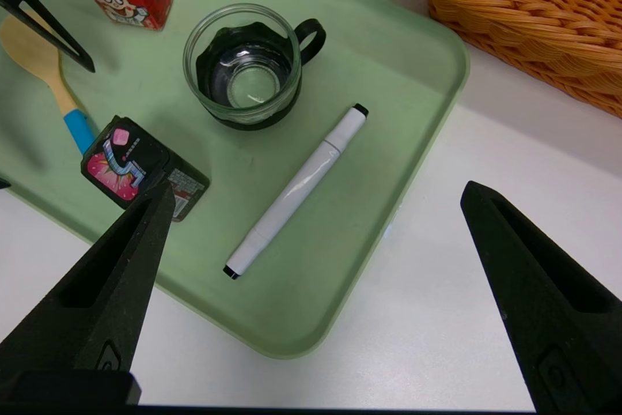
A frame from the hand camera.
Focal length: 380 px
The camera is 0.275 meters above the table.
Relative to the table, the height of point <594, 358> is 0.204 meters.
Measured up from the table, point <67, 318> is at 0.208 meters.
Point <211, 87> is 0.024 meters above the table.
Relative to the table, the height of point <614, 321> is 0.199 meters.
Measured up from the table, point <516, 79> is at 0.000 meters.
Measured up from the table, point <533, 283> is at 0.189 meters.
